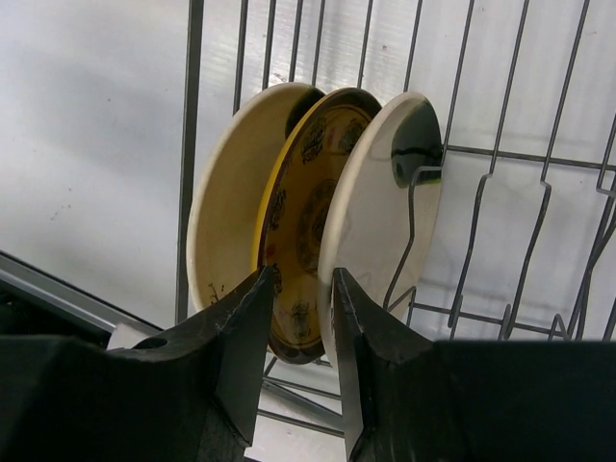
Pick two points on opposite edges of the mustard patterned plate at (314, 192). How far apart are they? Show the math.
Physical size ~ 12.6 cm
Edge pixels: (274, 353), (335, 91)
Size in pixels = sqrt((335 - 274)**2 + (353 - 91)**2) = 269 px
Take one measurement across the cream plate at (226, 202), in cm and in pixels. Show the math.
Physical size ~ 11.1 cm
Edge pixels: (195, 306), (282, 84)
Size in pixels = sqrt((282 - 195)**2 + (306 - 84)**2) = 238 px
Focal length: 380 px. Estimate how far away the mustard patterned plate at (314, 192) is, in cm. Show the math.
Distance = focal length * physical size / size in pixels = 380 * 12.6 / 269 = 17.8 cm
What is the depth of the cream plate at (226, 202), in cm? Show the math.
Distance = focal length * physical size / size in pixels = 380 * 11.1 / 238 = 17.7 cm
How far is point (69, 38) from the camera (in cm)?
30.9
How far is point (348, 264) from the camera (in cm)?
16.3
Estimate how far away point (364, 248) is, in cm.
17.2
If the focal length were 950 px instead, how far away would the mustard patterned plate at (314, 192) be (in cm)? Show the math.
Distance = focal length * physical size / size in pixels = 950 * 12.6 / 269 = 44.5 cm
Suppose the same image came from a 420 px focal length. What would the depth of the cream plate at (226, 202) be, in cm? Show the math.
Distance = focal length * physical size / size in pixels = 420 * 11.1 / 238 = 19.6 cm
